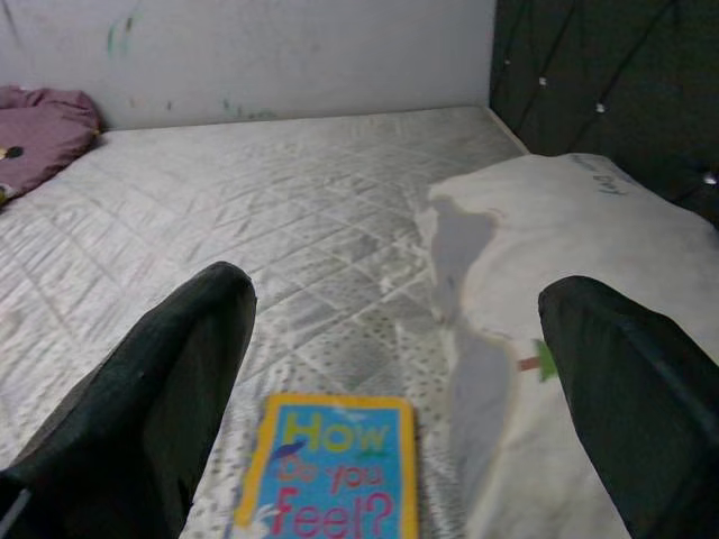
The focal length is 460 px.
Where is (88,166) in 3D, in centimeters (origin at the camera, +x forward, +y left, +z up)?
(124.2, 74.5, 27.3)

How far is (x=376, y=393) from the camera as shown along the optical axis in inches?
21.31

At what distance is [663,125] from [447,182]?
0.302m

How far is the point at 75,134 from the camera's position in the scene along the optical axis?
133.5 cm

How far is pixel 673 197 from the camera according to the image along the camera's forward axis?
611 millimetres

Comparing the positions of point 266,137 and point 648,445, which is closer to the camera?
point 648,445

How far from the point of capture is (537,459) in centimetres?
33.9

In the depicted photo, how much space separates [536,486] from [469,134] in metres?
1.058

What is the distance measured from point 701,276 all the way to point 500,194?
0.792 feet

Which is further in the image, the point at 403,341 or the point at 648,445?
the point at 403,341

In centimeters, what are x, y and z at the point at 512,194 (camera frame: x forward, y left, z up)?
(57.6, -19.2, 9.0)

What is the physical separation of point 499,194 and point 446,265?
0.381 feet

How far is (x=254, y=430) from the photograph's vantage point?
50.2 centimetres

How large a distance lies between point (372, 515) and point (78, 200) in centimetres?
100.1

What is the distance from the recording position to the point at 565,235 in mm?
476

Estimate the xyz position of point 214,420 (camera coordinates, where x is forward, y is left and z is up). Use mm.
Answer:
(83, 27, -28)

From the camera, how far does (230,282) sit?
9.1 cm

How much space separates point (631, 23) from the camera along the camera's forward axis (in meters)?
0.677

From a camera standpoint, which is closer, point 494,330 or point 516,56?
point 494,330

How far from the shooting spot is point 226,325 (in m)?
0.086

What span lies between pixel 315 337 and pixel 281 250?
24.0 cm

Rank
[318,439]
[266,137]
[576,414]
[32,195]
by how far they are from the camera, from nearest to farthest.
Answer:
[576,414]
[318,439]
[32,195]
[266,137]

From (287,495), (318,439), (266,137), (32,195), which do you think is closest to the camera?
(287,495)
